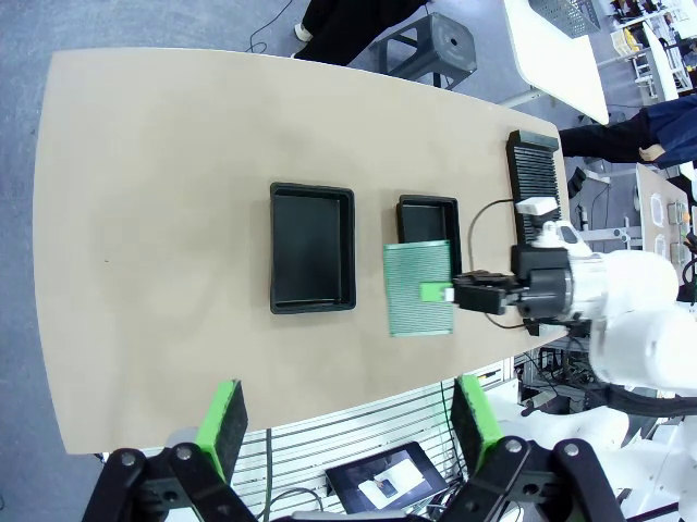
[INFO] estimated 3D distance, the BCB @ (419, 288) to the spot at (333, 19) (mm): 1072
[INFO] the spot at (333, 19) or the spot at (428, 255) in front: spot at (428, 255)
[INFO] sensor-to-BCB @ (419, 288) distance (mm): 480
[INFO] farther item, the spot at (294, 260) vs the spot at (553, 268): spot at (294, 260)
